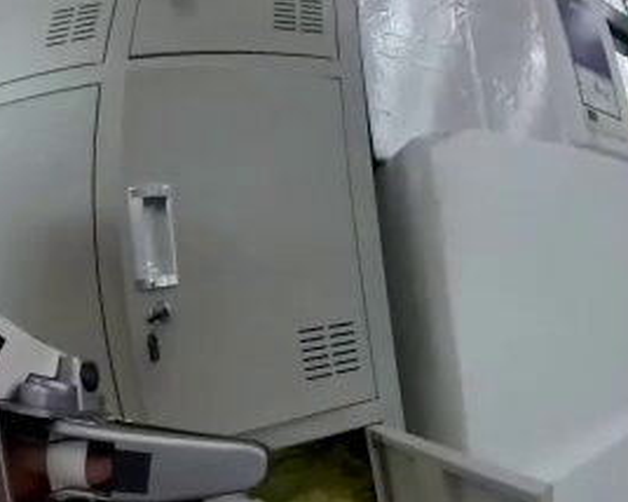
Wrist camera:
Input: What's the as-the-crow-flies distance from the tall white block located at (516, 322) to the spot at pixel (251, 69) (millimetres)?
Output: 462 millimeters.
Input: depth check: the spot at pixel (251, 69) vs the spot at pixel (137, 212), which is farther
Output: The spot at pixel (251, 69).
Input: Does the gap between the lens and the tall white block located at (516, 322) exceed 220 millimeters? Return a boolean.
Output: True
